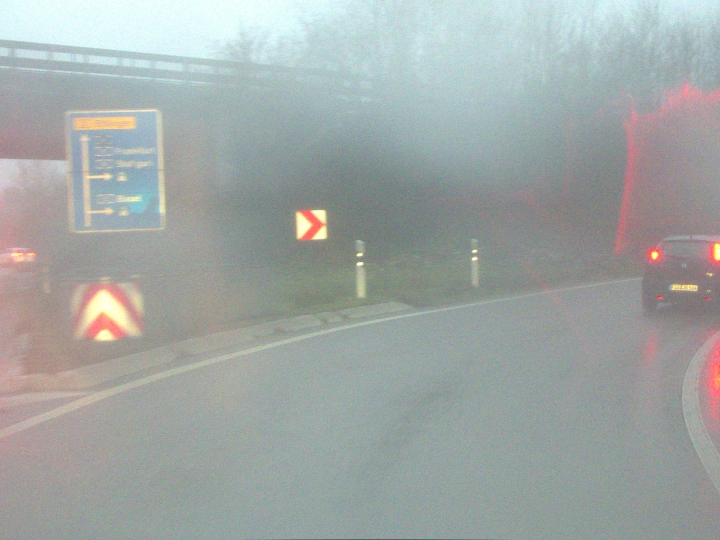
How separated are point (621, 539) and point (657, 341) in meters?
19.6

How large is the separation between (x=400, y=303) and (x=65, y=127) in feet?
57.2

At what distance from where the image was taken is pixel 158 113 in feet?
136

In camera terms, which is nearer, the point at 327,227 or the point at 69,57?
the point at 327,227

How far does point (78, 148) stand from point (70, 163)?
1.50 feet

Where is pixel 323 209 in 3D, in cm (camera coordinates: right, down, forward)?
(-62, -103, 2614)

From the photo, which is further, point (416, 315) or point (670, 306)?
point (670, 306)

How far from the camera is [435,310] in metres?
26.6

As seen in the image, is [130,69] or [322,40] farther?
[130,69]

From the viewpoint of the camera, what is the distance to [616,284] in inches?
1074

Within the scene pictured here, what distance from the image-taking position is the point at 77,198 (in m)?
41.2

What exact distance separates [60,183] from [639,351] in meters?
19.3

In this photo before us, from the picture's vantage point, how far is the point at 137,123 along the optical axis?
41.4 metres

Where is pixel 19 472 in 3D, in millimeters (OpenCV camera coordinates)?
(-3921, 2319, 17786)

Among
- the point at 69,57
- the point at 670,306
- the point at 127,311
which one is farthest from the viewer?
the point at 69,57

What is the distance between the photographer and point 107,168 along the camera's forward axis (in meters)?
41.3

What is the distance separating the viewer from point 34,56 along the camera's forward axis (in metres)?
40.7

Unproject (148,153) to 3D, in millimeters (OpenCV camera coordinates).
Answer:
(-5693, -3120, 41506)

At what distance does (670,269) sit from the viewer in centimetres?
2715

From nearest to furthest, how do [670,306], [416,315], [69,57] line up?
[416,315] → [670,306] → [69,57]

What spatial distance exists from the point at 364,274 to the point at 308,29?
423 cm

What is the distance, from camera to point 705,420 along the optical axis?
1329 cm

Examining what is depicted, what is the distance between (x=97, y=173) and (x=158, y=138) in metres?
1.88
